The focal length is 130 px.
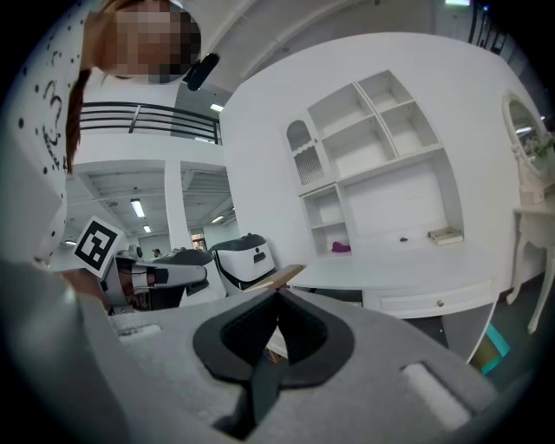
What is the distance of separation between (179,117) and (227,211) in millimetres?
3839

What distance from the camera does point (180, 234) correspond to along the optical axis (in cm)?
137.9

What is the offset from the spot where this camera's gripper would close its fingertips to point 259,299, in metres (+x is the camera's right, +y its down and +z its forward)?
(-0.007, 0.003, -0.020)

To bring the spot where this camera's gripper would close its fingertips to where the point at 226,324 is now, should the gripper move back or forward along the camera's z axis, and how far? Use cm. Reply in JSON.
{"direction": "back", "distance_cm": 5.1}

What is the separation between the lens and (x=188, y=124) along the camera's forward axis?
1.911 m

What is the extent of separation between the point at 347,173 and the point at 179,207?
6.191ft

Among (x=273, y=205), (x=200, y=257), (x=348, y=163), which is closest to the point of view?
(x=200, y=257)

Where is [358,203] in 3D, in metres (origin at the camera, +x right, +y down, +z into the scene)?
(0.604, -0.149, 0.900)

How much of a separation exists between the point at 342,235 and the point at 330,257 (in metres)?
0.252

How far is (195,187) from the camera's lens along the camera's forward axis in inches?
109.58

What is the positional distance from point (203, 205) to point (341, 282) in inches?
186.71

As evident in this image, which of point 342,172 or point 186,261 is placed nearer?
point 186,261

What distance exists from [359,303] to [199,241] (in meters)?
6.905

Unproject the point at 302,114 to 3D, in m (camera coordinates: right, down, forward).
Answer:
(0.178, -0.834, 0.824)

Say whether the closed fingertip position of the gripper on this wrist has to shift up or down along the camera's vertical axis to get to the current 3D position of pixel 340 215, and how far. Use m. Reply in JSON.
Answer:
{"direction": "up", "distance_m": 0.113}

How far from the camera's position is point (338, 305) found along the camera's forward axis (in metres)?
0.074

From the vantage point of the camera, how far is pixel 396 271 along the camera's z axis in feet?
1.378

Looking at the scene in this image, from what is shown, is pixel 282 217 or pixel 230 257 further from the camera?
pixel 282 217

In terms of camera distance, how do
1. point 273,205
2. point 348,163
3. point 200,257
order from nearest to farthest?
1. point 200,257
2. point 348,163
3. point 273,205

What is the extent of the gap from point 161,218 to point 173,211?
140.37 inches

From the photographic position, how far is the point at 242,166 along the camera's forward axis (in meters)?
1.768

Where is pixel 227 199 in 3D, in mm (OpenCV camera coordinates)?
(-1725, -803, 4190)

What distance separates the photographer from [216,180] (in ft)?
9.243

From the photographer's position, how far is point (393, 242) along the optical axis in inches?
28.67

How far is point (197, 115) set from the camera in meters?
1.957

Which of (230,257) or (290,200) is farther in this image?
(290,200)

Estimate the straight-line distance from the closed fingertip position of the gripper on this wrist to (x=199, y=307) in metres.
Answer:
0.059
